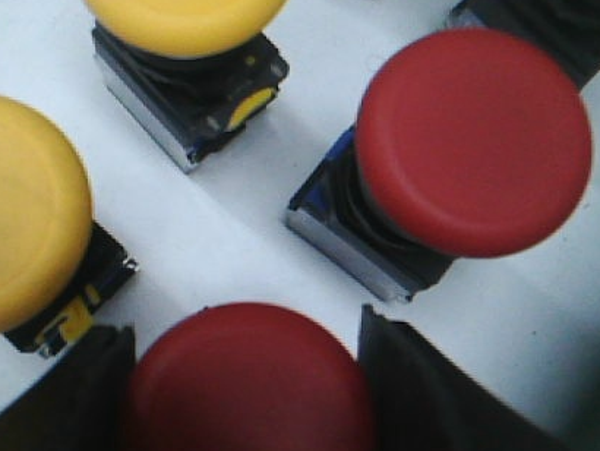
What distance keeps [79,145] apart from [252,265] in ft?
0.179

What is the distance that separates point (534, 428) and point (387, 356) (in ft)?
0.092

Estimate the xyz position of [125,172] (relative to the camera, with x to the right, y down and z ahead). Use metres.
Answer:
(-0.045, -0.014, 0.183)

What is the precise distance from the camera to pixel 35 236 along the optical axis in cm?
10.4

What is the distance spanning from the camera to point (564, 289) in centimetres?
19.4

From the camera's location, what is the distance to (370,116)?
11.6 cm

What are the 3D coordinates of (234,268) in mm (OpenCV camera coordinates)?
(-17, 11, 182)

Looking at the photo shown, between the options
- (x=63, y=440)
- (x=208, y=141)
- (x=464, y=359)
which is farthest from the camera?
(x=464, y=359)

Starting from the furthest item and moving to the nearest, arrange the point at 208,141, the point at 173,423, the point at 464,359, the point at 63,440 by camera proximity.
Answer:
the point at 464,359
the point at 208,141
the point at 173,423
the point at 63,440

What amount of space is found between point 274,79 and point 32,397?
3.39 inches

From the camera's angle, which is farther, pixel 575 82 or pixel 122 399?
pixel 575 82

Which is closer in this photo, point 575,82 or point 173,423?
point 173,423

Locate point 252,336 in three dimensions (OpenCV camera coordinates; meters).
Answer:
(-0.007, 0.016, 0.105)

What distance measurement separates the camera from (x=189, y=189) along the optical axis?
18.4 cm

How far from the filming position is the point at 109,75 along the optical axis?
0.170 meters

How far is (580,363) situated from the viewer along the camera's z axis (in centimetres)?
19.1

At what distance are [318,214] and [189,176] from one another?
4.1 centimetres

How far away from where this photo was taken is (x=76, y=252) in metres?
0.107

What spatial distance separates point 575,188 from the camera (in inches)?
4.64

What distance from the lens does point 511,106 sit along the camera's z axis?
0.118 meters

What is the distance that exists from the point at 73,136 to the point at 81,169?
0.079 m

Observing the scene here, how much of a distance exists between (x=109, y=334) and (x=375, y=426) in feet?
0.141
